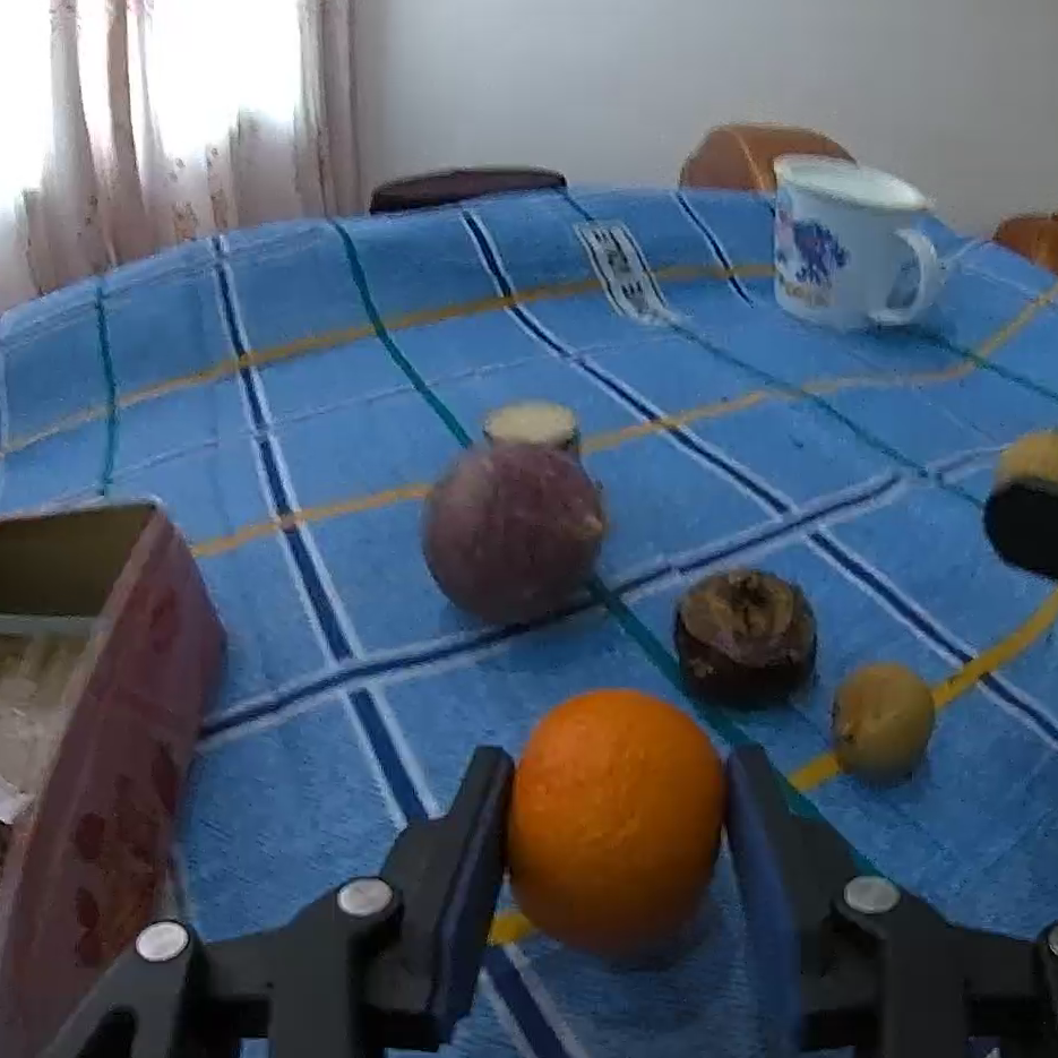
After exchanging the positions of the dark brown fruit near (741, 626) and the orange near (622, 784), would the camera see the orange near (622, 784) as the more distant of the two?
yes

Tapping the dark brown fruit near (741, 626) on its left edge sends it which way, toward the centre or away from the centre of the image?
away from the centre

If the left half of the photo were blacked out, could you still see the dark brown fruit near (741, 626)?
yes

